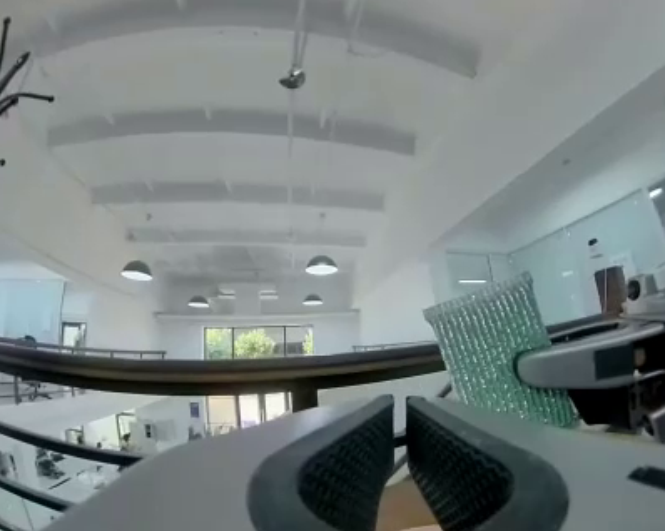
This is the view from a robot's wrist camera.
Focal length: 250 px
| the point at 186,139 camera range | 10.5ft |
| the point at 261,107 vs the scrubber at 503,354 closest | the scrubber at 503,354 |
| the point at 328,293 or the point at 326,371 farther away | the point at 328,293 |
